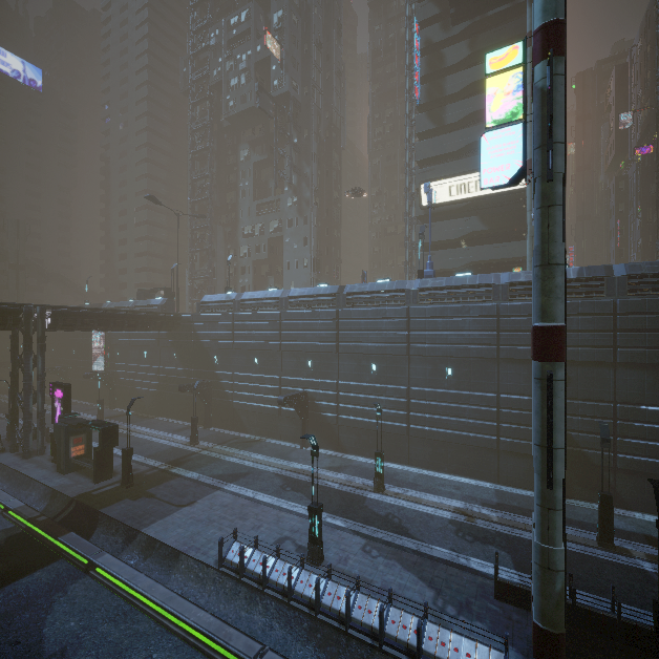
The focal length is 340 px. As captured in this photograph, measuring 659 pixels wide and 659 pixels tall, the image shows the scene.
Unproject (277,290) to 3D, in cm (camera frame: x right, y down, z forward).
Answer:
(-499, -376, 3244)

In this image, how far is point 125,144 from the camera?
68.7 m

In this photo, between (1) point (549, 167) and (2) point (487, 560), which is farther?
(2) point (487, 560)

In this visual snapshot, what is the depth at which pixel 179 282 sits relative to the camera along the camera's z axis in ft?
233

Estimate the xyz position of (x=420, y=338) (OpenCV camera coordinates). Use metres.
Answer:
(6.66, 0.67, 24.53)

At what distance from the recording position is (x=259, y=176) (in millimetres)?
53029

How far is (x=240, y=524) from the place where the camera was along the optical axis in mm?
17444

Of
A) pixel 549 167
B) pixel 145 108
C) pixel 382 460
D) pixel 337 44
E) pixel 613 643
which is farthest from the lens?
pixel 145 108

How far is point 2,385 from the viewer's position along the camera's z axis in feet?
206

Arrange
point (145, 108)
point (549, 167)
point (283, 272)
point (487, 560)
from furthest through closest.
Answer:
point (145, 108) > point (283, 272) > point (487, 560) > point (549, 167)

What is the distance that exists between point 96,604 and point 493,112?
24.0m

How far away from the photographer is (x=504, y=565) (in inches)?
564

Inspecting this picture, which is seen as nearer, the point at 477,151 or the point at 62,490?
the point at 62,490

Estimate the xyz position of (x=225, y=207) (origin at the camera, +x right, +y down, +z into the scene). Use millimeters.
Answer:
(-16880, -19746, 54632)

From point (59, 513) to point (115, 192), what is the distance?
70.0m

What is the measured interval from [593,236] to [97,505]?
78642 mm

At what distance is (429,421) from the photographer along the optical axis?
2412 centimetres

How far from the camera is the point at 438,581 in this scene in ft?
43.9

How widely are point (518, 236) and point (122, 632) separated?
38.9 metres

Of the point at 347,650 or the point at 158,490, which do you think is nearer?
the point at 347,650

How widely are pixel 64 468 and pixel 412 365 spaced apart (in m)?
25.7

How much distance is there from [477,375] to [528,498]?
7817mm

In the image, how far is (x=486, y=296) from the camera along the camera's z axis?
23023 millimetres
